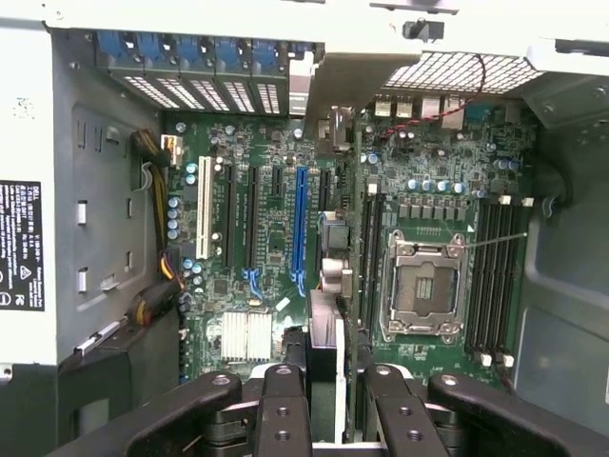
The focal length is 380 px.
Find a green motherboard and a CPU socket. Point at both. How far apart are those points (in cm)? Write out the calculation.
Green motherboard: at (428, 178), depth ≈ 32.9 cm
CPU socket: at (423, 273), depth ≈ 33.5 cm
Gap across the image ≈ 8.4 cm
Depth gap = 33.5 − 32.9 = 0.6 cm
Total distance = √(gap across the image² + depth gap²) = √(8.4² + 0.6²) = 8.4 cm
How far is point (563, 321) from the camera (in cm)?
29.2
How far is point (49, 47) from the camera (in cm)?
17.3
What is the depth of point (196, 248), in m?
0.325
